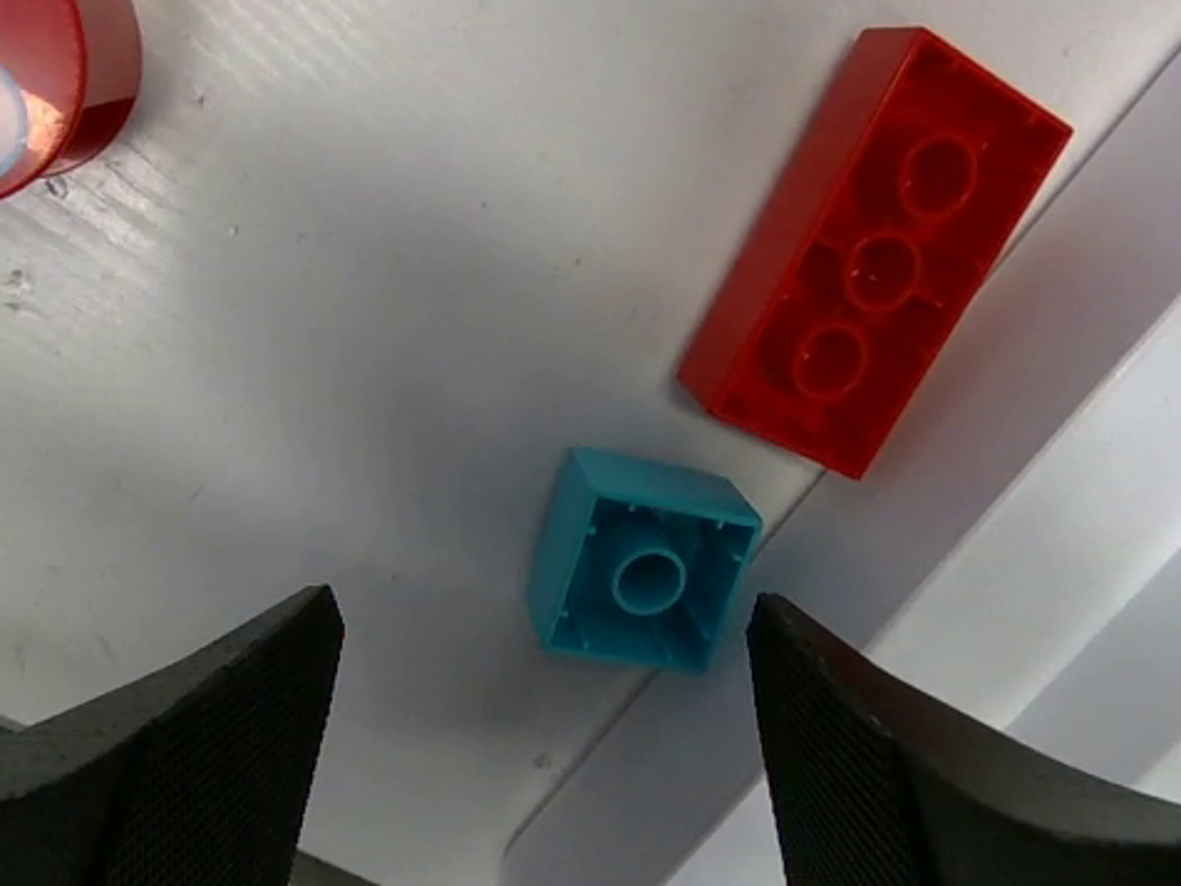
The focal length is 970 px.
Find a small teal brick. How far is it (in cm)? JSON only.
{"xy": [648, 542], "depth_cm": 16.3}
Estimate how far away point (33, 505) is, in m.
0.16
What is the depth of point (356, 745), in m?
0.19
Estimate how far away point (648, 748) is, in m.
0.19
